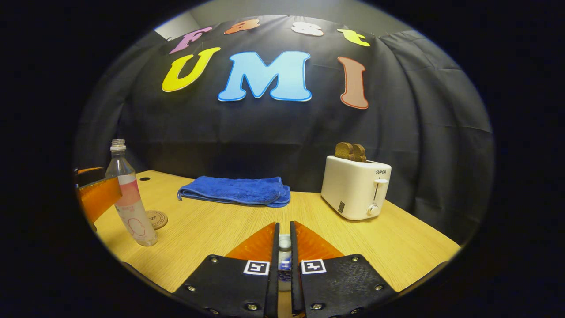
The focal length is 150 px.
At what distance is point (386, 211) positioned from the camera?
332mm

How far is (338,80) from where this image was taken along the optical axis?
1.504 ft

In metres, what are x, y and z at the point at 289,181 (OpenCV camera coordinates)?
(0.022, 0.081, 0.521)

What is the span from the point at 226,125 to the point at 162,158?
390 millimetres

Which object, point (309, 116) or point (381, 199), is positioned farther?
point (309, 116)

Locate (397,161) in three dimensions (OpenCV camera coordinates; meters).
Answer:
(0.506, -0.005, 0.474)

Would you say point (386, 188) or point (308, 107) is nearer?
point (386, 188)

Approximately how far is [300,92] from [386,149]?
0.452 metres

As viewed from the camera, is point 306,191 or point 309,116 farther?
point 306,191

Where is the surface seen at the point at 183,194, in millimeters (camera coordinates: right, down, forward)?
(-300, 111, 340)

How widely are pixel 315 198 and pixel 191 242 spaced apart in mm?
404

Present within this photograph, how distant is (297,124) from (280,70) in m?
0.265

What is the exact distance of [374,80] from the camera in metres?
0.463

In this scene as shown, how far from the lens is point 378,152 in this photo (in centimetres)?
51.7

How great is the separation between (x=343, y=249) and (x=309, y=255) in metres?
0.179

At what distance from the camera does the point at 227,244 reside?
19.8cm

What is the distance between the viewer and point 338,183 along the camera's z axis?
14.22 inches

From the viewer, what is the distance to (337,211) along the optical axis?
34.9cm

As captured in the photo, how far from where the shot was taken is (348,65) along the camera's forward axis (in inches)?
17.61

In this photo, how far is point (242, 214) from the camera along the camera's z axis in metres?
0.320

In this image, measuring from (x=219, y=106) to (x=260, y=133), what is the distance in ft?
0.659
